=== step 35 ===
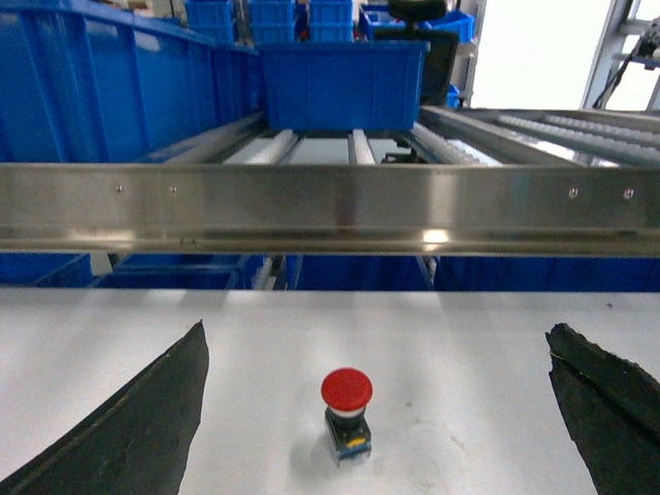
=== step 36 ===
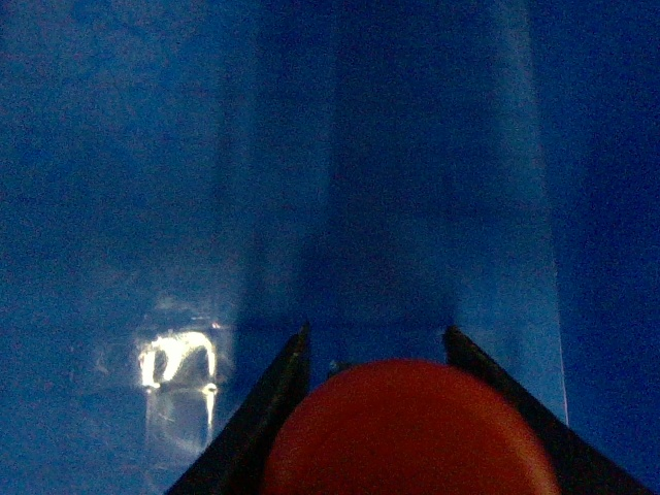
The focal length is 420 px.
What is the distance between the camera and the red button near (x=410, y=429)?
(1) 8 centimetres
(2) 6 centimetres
(2) 6 centimetres
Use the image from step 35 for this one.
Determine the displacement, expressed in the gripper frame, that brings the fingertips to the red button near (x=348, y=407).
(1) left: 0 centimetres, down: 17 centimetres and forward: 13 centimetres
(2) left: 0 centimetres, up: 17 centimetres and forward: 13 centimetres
(1) left: 0 centimetres, down: 17 centimetres and forward: 13 centimetres
